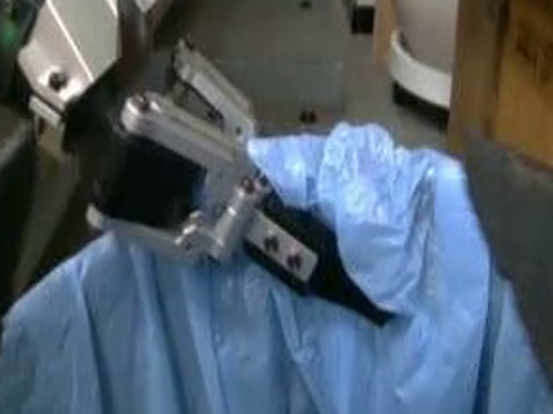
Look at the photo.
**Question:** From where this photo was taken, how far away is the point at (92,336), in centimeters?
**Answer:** 22.2

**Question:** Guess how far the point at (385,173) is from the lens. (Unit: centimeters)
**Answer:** 23.4

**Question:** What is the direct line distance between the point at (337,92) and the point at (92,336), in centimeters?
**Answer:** 104.9

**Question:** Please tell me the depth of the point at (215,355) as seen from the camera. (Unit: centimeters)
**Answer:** 24.6

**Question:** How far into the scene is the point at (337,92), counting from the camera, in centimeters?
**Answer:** 123.5

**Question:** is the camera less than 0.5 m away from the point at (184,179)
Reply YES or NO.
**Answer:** YES

